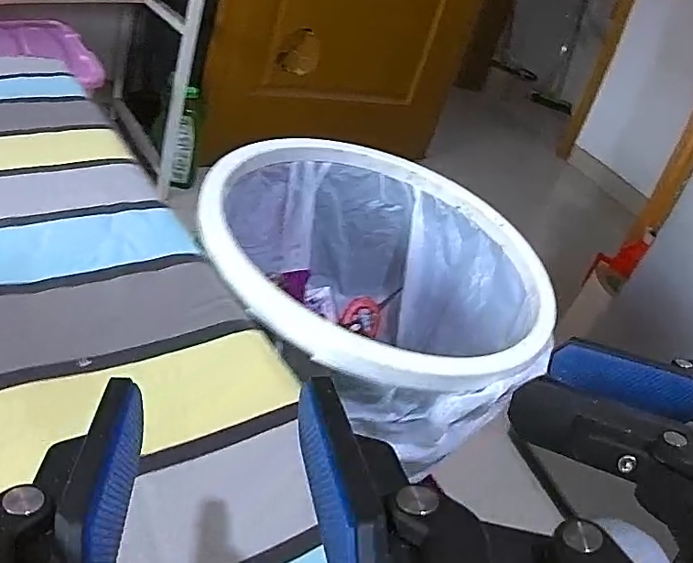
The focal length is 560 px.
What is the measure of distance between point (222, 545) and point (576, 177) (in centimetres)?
261.1

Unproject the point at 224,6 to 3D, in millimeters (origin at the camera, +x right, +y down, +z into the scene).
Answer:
(-248, -604, 1113)

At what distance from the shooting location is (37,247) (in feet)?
0.817

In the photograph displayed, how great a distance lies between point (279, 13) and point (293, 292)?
102.1cm

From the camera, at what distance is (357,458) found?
9.5cm

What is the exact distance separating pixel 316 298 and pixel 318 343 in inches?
7.35

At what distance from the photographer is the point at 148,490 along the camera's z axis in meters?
0.181

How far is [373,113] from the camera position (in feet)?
5.169

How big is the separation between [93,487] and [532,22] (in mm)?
3601

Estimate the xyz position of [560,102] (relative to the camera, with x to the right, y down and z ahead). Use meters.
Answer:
(1.489, -1.148, 3.476)

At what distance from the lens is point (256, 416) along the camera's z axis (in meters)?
0.225

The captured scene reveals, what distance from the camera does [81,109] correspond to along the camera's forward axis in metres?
0.377

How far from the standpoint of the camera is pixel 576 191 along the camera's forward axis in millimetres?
2295

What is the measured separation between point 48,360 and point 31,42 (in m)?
0.983

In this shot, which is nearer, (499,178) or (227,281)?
(227,281)

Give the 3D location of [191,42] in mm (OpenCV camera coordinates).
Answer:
(-286, -462, 987)

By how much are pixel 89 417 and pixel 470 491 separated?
0.812m

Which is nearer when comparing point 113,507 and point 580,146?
point 113,507

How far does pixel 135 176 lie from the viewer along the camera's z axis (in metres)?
0.332

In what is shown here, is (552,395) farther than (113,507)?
Yes

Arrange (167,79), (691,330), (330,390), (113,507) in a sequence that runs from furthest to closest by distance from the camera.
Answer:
(167,79)
(691,330)
(330,390)
(113,507)

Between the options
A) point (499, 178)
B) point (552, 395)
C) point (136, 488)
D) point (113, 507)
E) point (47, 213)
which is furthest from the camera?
point (499, 178)

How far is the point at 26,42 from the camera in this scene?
2.921ft
